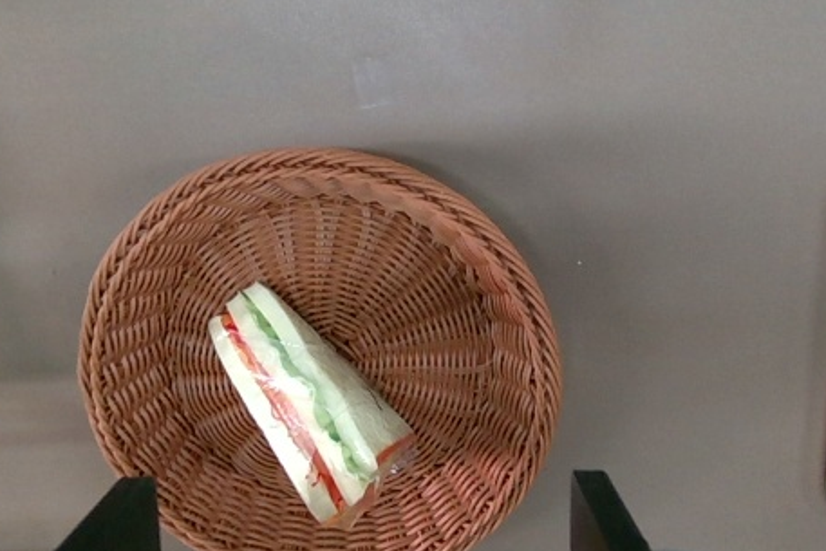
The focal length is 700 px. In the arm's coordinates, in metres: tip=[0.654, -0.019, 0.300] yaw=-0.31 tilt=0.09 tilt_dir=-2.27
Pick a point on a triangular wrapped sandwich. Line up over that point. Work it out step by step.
Triangular wrapped sandwich: at (308, 403)
Going straight down, the gripper lands at: (403, 204)
Error right in the picture ≈ -0.052 m
Error up in the picture ≈ -0.100 m
Picture right, in the arm's axes = (cos(yaw), sin(yaw)) = (cos(-0.31), sin(-0.31)) = (0.952, -0.305)
Picture up, in the arm's axes = (-sin(yaw), cos(yaw)) = (0.305, 0.952)
Move = error right · picture right + error up · picture up = -0.052 · (0.952, -0.305) + (-0.100) · (0.305, 0.952) = (-0.080, -0.079) m
Goal = tip + move = (0.654, -0.019) + (-0.080, -0.079) = (0.574, -0.098) m
Length of the move = √((-0.080)² + (-0.079)²) = 0.112 m
Lined up to begin with (within 0.02 m)? 0.112 ≥ 0.02, so no
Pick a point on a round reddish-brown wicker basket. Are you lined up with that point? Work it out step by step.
Round reddish-brown wicker basket: at (465, 257)
Going straight down, the gripper lands at: (403, 204)
Error right in the picture ≈ 0.037 m
Error up in the picture ≈ -0.034 m
Picture right, in the arm's axes = (cos(yaw), sin(yaw)) = (cos(-0.31), sin(-0.31)) = (0.952, -0.305)
Picture up, in the arm's axes = (-sin(yaw), cos(yaw)) = (0.305, 0.952)
Move = error right · picture right + error up · picture up = 0.037 · (0.952, -0.305) + (-0.034) · (0.305, 0.952) = (0.025, -0.044) m
Goal = tip + move = (0.654, -0.019) + (0.025, -0.044) = (0.679, -0.063) m
Length of the move = √(0.025² + (-0.044)²) = 0.051 m
Lined up (within 0.02 m)? 0.051 ≥ 0.02, so no
